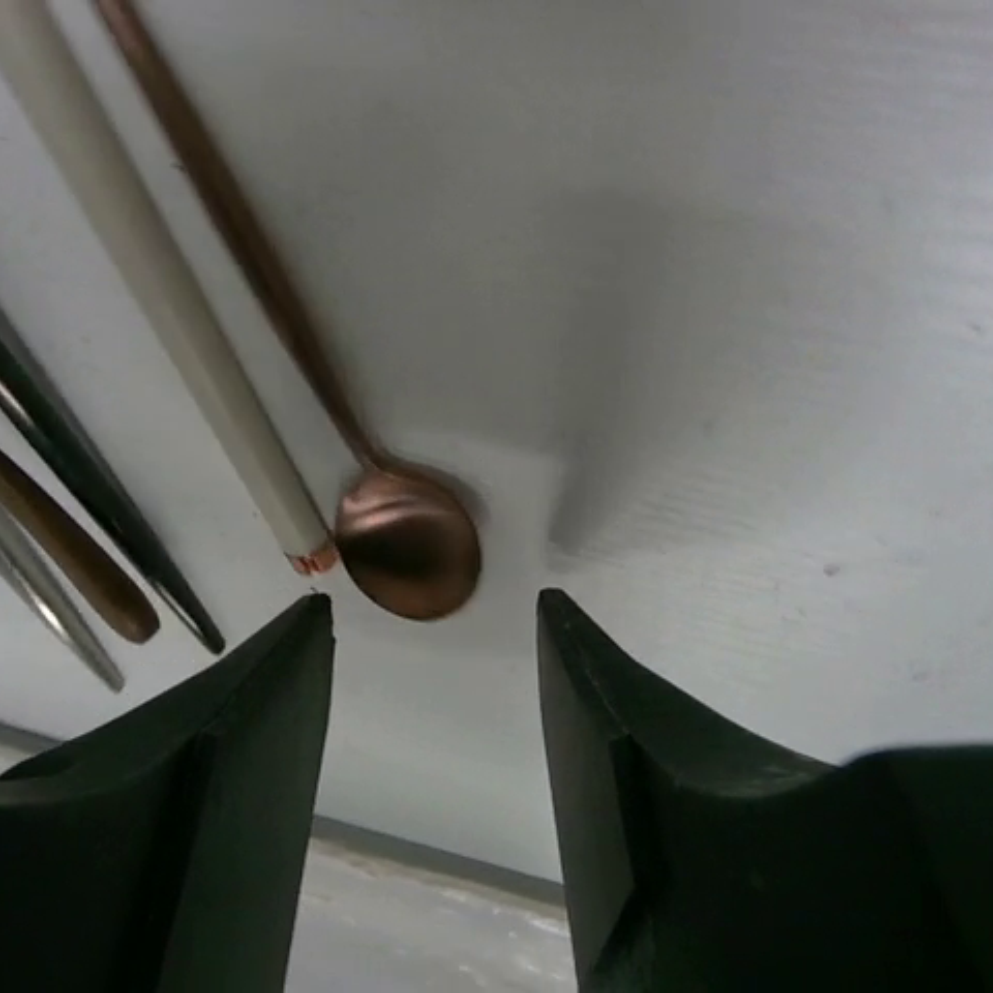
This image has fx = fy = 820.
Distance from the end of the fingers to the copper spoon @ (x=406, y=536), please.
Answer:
1.4 centimeters.
